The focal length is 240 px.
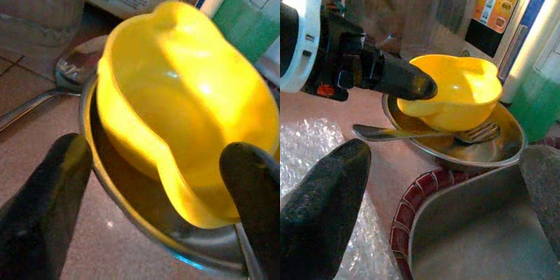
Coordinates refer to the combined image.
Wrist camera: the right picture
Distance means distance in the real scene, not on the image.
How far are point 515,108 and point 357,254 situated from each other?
260mm

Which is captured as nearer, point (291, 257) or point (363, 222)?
point (291, 257)

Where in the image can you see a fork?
(432, 135)

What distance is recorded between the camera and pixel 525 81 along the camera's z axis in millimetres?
291

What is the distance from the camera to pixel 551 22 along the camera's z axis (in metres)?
0.257

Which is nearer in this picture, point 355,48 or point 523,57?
point 355,48

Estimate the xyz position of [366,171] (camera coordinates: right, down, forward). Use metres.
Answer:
(-0.021, 0.012, 0.092)

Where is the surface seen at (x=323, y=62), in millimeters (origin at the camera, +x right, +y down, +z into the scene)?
(-62, -49, 150)

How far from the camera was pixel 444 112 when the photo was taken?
0.216 metres

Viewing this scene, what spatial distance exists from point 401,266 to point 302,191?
3.85 inches

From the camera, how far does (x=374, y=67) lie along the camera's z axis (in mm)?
168

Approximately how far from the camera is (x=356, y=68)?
0.546 feet

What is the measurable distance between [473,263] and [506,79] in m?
0.255

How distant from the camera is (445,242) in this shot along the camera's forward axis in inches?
11.80

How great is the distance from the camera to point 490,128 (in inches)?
10.52

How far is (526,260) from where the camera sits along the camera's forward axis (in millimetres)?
343

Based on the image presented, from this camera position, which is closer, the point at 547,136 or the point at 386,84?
the point at 386,84

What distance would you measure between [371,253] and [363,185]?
0.217 ft
